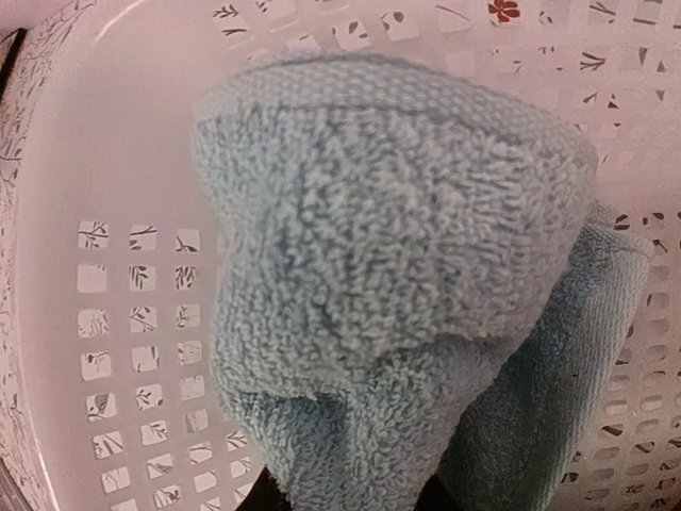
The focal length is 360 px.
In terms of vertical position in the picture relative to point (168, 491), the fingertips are further up.
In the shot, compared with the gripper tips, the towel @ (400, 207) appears higher.
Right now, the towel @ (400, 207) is 7 cm from the gripper tips.
